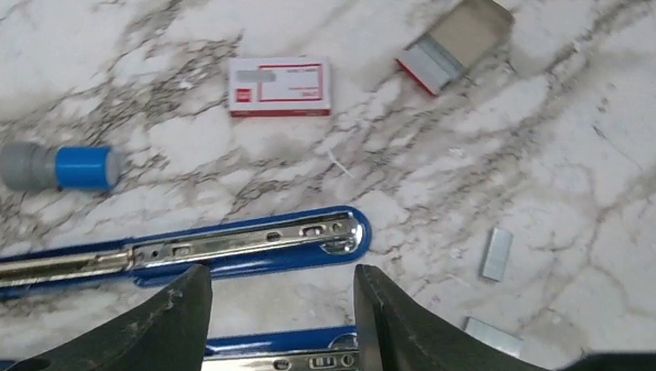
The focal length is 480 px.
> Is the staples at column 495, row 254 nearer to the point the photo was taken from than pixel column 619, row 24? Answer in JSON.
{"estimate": true}
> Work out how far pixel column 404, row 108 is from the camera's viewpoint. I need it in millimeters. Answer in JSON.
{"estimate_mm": 334}
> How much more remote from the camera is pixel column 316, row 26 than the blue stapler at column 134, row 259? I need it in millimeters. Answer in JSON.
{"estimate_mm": 74}
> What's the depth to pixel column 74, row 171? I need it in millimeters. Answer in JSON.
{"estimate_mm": 288}
